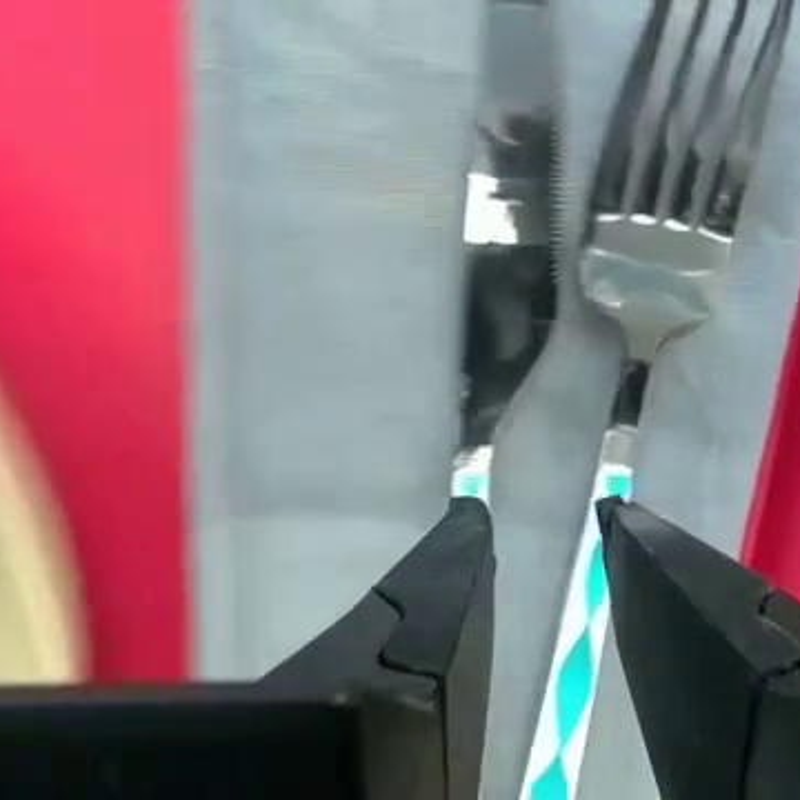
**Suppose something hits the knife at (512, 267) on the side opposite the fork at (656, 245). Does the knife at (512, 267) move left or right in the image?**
right

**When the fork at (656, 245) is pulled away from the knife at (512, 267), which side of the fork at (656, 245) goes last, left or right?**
left

